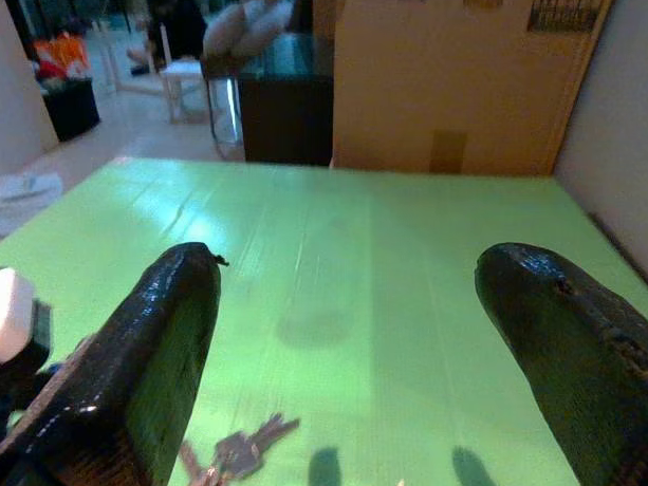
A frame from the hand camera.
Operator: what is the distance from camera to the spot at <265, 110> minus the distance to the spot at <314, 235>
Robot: 527 mm
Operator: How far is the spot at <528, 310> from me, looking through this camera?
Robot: 81 mm
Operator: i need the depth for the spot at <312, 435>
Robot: 259 mm
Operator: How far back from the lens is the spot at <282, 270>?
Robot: 392 mm
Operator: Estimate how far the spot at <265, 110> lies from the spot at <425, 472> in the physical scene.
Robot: 870 mm
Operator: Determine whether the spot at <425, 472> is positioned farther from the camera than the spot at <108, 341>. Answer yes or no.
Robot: yes
